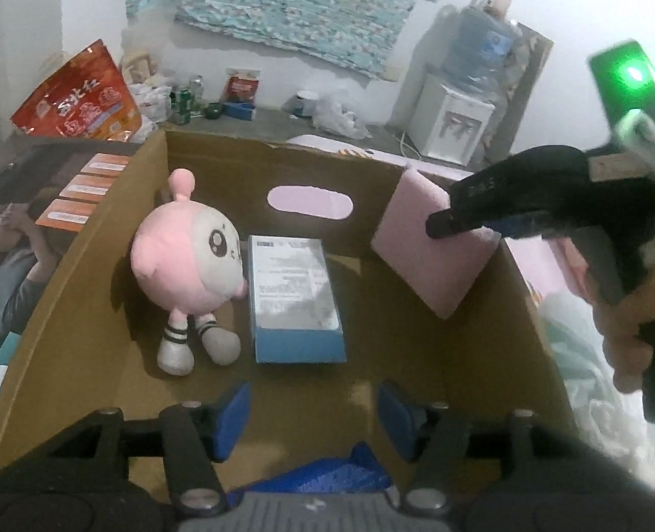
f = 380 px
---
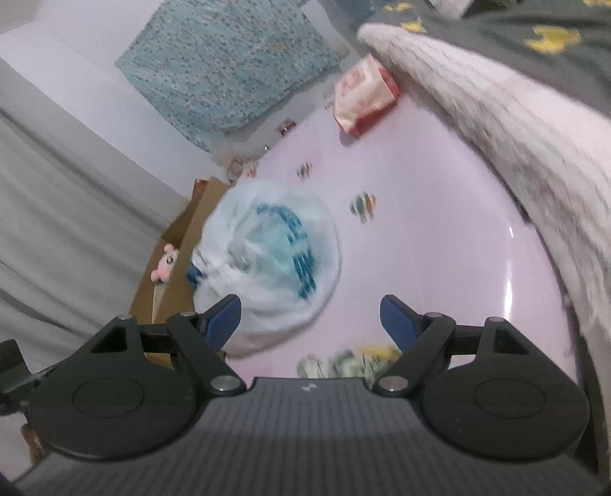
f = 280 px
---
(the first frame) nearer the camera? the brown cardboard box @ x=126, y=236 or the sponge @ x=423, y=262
The brown cardboard box.

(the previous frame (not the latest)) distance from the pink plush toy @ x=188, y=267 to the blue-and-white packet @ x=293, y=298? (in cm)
Looks like 9.8 cm.

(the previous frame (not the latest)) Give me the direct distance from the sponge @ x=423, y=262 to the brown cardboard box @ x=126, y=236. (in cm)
Best guess: 21.9 cm.

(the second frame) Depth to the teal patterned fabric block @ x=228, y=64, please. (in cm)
That's 159.5 cm.

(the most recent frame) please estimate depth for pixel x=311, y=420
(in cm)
Roughly 4.9 cm.

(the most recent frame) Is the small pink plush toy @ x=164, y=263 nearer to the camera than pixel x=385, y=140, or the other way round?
It's pixel x=385, y=140.

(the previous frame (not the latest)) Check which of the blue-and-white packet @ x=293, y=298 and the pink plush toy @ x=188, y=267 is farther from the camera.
The blue-and-white packet is more distant.

